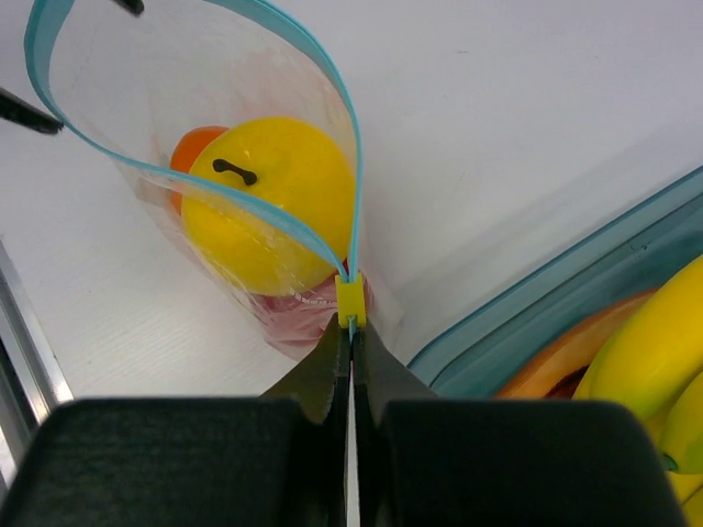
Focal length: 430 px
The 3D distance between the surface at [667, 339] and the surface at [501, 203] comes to 167 mm.
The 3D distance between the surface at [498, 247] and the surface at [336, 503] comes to 279 mm.
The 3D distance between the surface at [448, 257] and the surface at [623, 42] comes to 266 mm.
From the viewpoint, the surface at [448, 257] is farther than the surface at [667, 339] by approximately 130 mm.
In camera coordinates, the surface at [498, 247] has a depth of 320 mm.
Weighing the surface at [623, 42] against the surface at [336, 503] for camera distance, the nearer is the surface at [336, 503].
